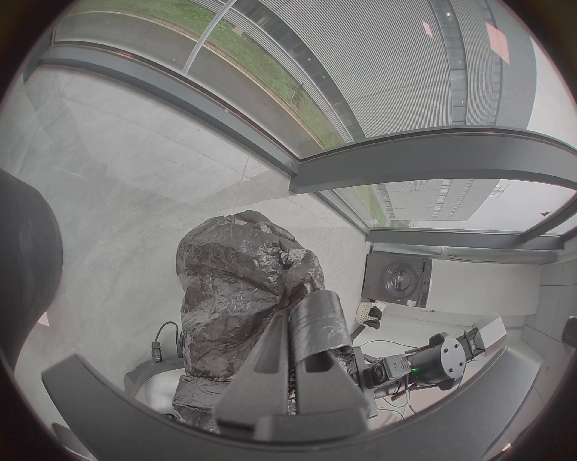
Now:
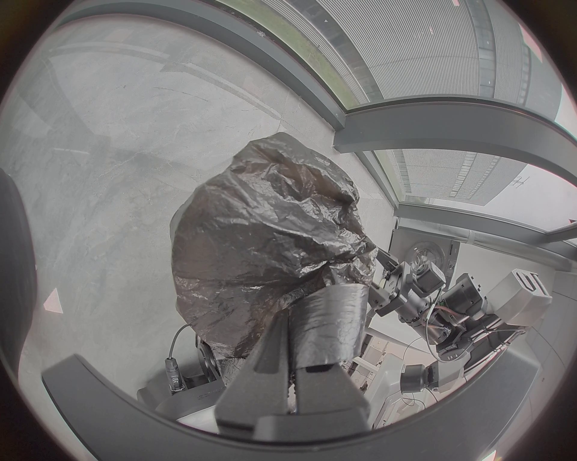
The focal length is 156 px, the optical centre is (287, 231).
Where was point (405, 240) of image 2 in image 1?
[379, 263]
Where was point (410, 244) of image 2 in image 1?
[384, 266]
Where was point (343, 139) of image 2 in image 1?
[298, 183]
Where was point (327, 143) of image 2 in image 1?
[283, 188]
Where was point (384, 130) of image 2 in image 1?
[323, 176]
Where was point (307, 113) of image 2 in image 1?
[265, 167]
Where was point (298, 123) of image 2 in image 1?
[257, 176]
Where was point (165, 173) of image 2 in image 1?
[163, 215]
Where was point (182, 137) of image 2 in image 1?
[174, 193]
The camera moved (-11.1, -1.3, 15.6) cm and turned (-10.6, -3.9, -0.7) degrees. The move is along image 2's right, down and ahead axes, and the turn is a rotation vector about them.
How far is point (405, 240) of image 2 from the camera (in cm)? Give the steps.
Same point in image 1: (379, 263)
Lens distortion: too large to triangulate
Depth ~ 152.0 cm
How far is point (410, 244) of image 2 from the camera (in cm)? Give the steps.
Same point in image 1: (384, 266)
Lens distortion: too large to triangulate
Depth ~ 147.5 cm
